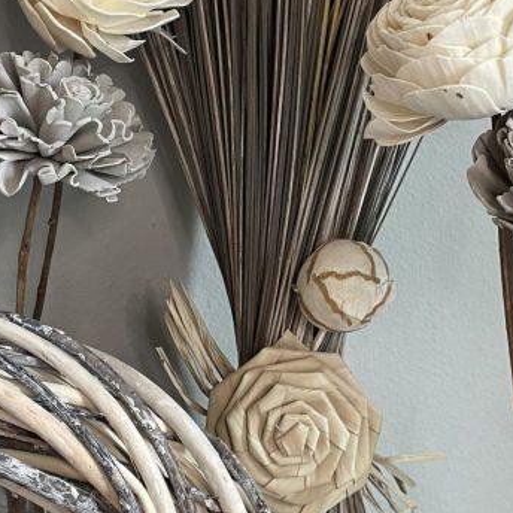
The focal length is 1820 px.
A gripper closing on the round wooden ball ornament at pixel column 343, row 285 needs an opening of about 34mm.
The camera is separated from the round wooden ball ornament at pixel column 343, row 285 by 699mm.
